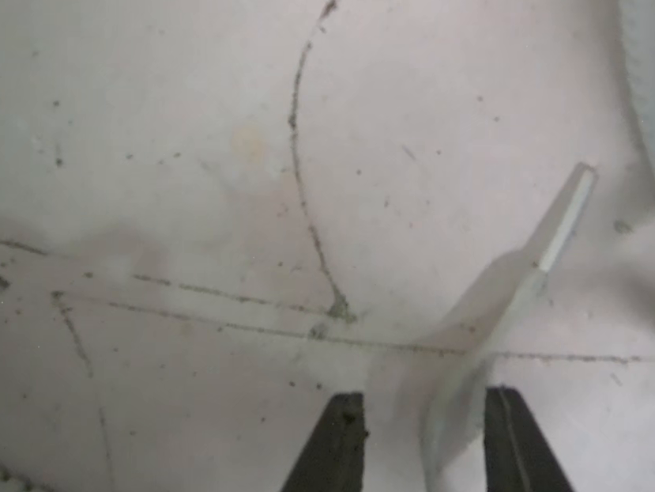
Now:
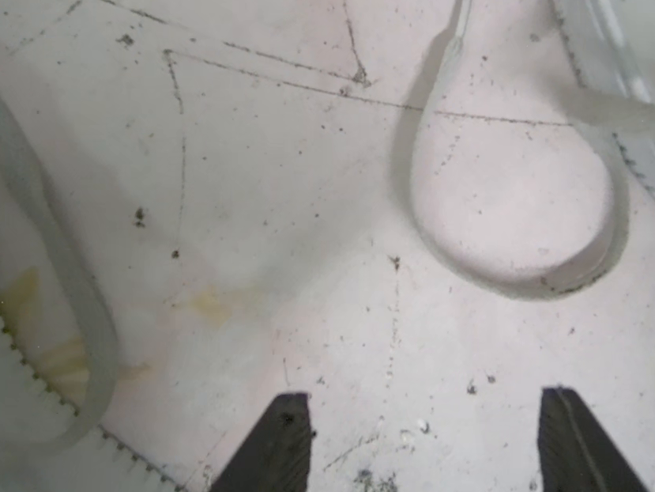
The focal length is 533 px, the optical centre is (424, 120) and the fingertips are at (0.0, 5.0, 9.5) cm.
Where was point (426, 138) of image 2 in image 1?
[454, 396]
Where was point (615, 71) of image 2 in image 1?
out of view
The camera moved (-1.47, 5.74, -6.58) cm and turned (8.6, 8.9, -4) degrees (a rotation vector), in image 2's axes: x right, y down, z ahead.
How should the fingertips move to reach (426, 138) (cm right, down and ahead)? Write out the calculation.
Match in image 1: (454, 396)
Lens distortion: small
Corrected for the turn = (454, 396) rotated by (-8.6, -8.9, 4) degrees = (345, 508)
Parallax in y = 508 - 138 = 370 px
Pixels from centre = 508 - 120 = 388 px
Depth = (focal length * move down - pixels from centre * move ahead) / parallax = (533 * 5.74 - 388 * (-6.58)) / 370 = (3059.42 - (-2553.04)) / 370 = 5612.46 / 370 = 15.2 cm
Right of the camera = (x - centre x) * depth / focal length = (426 - 424) * 15.2 / 533 = 0.1 cm
Down from the camera = (y - centre y) * depth / focal length = (138 - 120) * 15.2 / 533 = 0.5 cm
From the fingertips = (right, down, depth) - fingertips = (0.1, 0.5, 15.2) - (0.0, 5.0, 9.5) = (0.1, -4.5, 5.7) cm
Is that point where the fingertips would close? no
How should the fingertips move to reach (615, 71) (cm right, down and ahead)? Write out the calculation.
Match in image 1: out of view, so can't triangulate
Depth ~ 14.0 cm
Right of the camera = (x - centre x) * depth / focal length = (615 - 424) * 14.0 / 533 = 5.0 cm
Down from the camera = (y - centre y) * depth / focal length = (71 - 120) * 14.0 / 533 = -1.3 cm
From the fingertips = (right, down, depth) - fingertips = (5.0, -1.3, 14.0) - (0.0, 5.0, 9.5) = (5.0, -6.3, 4.5) cm
Is that point where the fingertips would close? no
